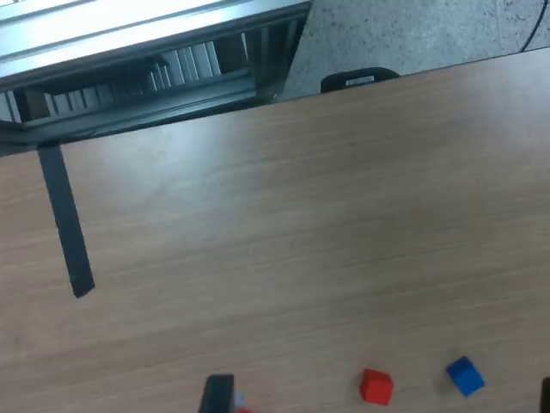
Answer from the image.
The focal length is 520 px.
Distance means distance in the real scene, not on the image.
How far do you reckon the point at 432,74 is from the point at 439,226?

Around 15.7 cm.

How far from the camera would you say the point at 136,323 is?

55.5 cm.

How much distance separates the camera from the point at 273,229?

Roughly 54.9 cm from the viewpoint.

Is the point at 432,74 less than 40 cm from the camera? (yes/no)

no

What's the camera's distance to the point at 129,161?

About 53.8 cm.

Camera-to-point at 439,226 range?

Approximately 55.4 cm.

